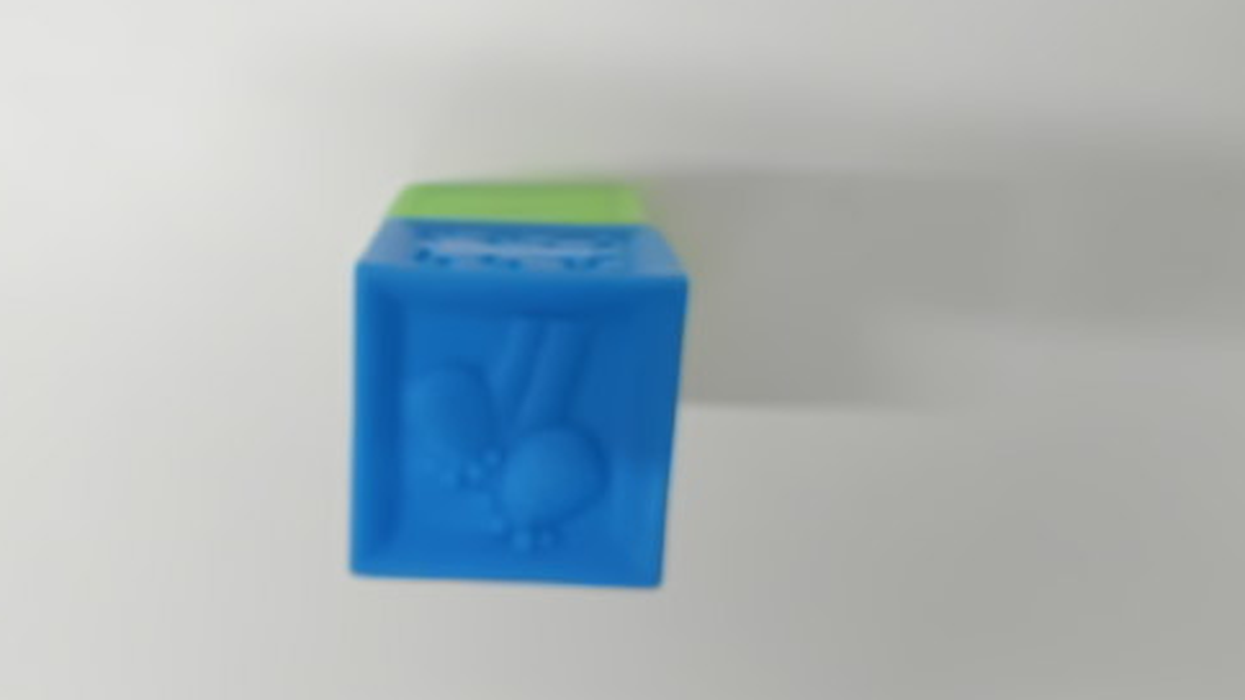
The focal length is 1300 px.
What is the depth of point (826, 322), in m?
0.319
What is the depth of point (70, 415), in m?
0.328
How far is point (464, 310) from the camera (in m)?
0.210
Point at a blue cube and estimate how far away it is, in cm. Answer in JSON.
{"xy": [515, 397], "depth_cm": 21.5}
